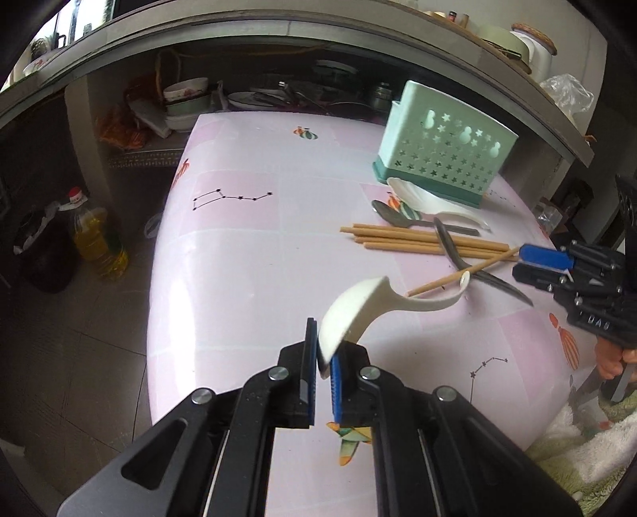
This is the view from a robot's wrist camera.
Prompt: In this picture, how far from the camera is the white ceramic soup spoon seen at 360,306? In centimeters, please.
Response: 10.8

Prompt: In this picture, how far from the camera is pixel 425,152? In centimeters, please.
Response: 26.1

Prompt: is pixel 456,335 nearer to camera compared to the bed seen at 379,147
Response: bed not visible

